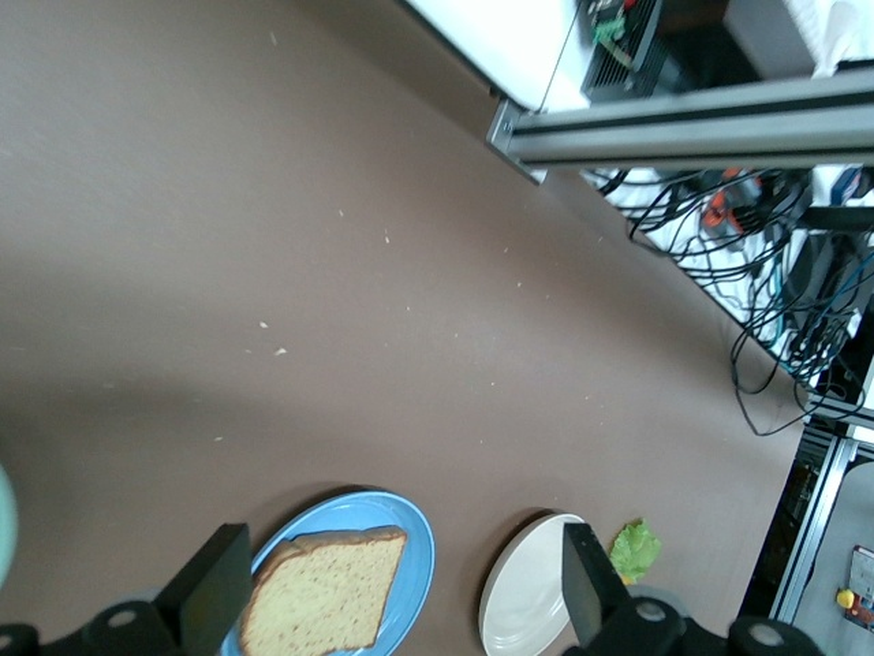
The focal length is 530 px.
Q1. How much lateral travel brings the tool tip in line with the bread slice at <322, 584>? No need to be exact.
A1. Something like 3 in left.

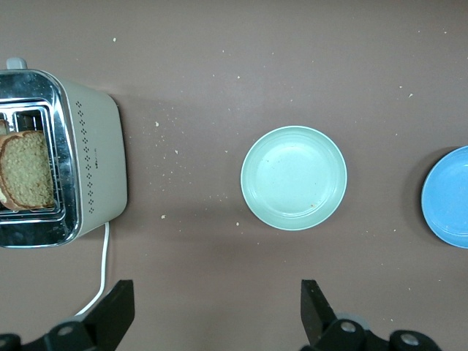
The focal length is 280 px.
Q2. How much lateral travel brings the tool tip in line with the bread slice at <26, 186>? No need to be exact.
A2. Something like 11 in left.

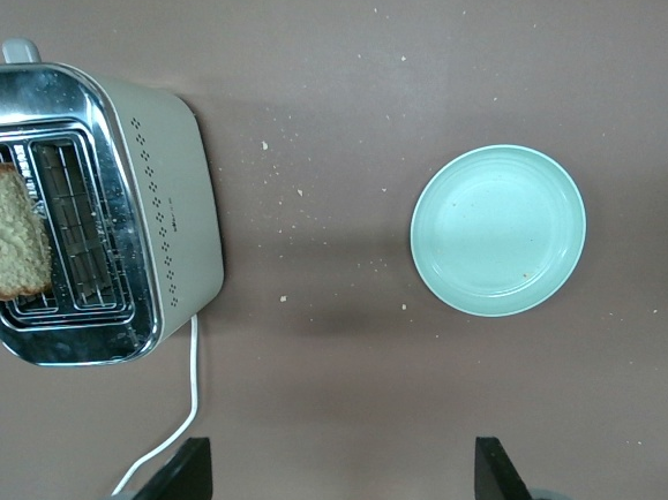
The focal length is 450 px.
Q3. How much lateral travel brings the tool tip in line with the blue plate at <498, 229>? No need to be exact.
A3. Something like 6 in right.

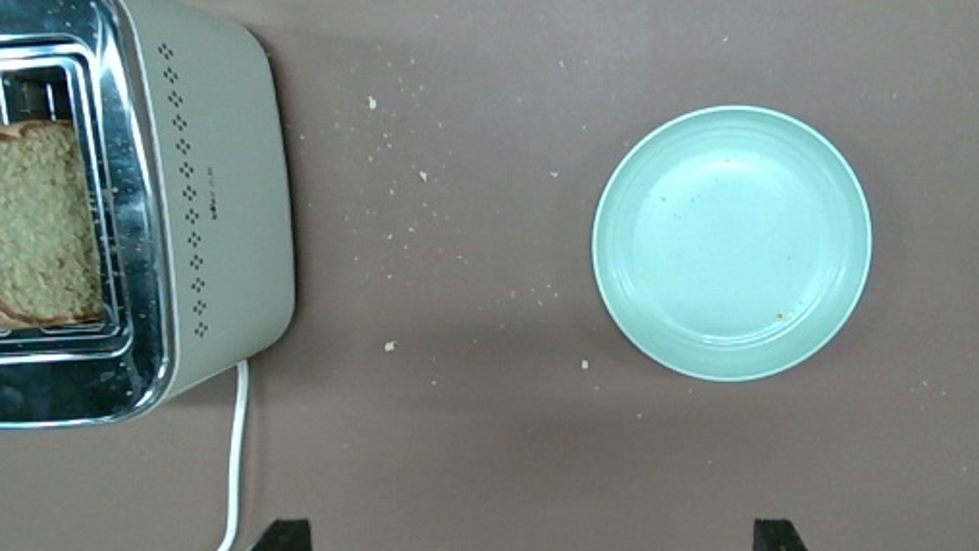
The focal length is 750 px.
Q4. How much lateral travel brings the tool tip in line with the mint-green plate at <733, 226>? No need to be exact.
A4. Something like 5 in right.

